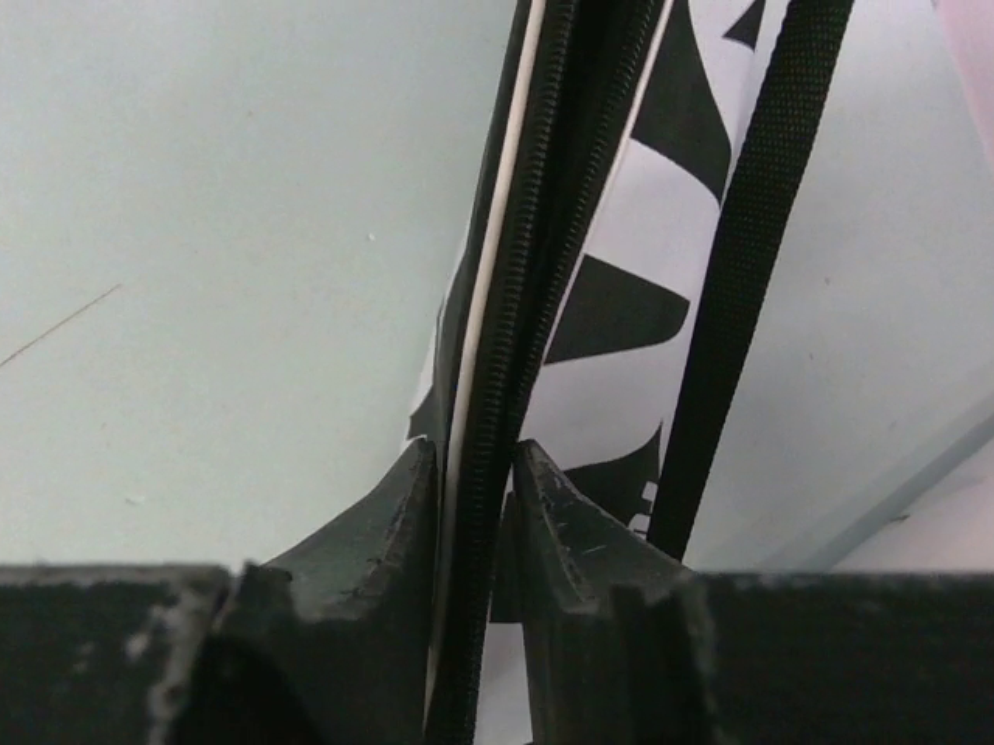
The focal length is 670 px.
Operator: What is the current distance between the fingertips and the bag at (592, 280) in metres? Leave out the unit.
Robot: 0.047
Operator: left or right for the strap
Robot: right
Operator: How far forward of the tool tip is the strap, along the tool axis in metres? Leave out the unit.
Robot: 0.083
